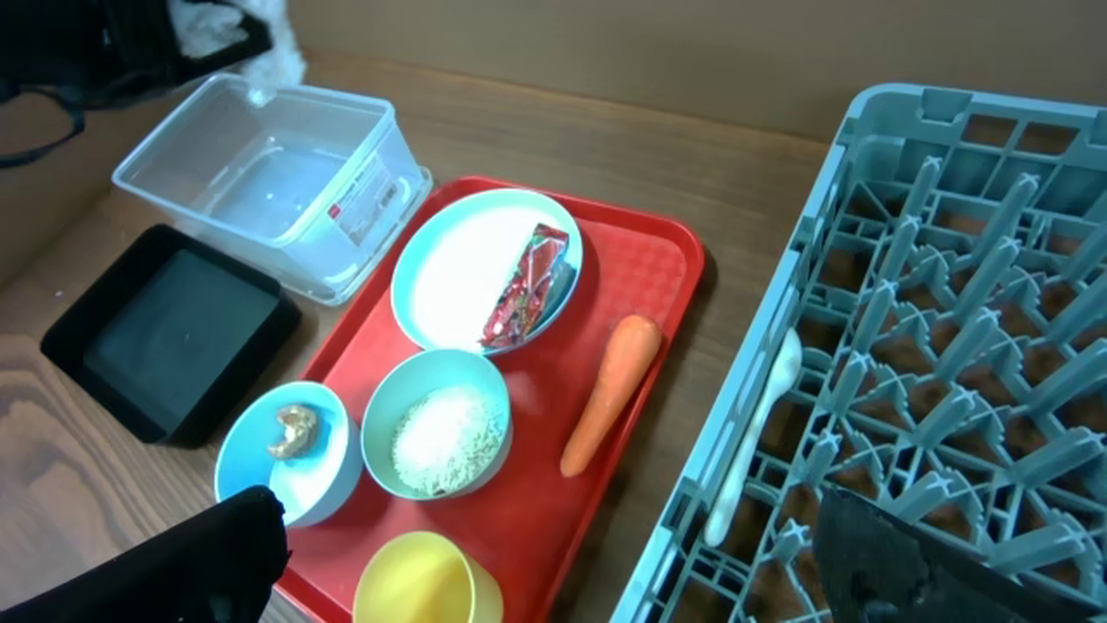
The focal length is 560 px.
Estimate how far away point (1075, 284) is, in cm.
37.7
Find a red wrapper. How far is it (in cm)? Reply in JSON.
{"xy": [521, 305], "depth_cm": 47.9}
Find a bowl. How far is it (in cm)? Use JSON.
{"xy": [298, 485], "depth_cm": 46.5}
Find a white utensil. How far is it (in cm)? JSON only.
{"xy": [786, 364], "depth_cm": 37.4}
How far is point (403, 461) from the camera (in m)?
0.441
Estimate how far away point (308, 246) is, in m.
0.501
